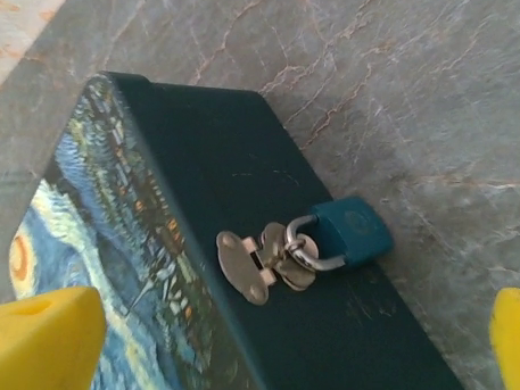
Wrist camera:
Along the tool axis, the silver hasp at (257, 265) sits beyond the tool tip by 33 mm.
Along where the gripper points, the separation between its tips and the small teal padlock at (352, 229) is 57 mm.
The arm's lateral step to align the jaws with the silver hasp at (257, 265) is 12 mm left.
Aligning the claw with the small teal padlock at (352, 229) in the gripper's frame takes 19 mm right and 23 mm down.
